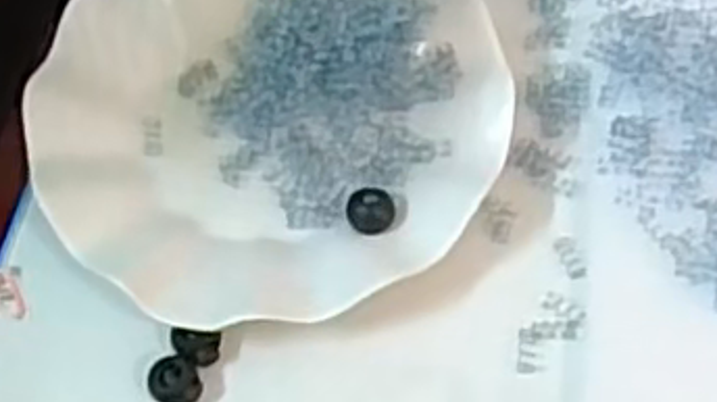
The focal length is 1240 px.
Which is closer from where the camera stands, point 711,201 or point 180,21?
point 711,201

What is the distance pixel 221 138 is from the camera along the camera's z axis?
49.1 cm

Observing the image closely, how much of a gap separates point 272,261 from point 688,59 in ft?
0.615

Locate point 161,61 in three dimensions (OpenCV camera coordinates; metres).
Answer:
(-0.081, -0.058, 0.509)

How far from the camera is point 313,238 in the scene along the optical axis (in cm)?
46.2

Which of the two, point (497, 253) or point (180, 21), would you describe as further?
point (180, 21)

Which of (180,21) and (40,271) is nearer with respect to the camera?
(40,271)

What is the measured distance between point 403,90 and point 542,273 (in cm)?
9.1

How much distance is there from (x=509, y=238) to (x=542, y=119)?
5.8 centimetres

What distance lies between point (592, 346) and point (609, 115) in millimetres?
98

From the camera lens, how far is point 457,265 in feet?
1.533

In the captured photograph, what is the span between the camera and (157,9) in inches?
20.31

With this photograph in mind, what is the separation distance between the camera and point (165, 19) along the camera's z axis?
20.28 inches

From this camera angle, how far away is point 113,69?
0.500 m

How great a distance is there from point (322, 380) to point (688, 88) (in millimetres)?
186

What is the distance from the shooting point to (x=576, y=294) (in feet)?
1.504

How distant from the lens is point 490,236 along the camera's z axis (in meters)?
0.474

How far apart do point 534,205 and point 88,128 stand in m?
0.177

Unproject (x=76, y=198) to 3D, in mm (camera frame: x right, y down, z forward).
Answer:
(-108, -1, 469)

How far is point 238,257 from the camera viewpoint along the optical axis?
457mm

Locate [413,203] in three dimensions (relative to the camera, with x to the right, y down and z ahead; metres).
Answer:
(0.021, 0.001, 0.465)
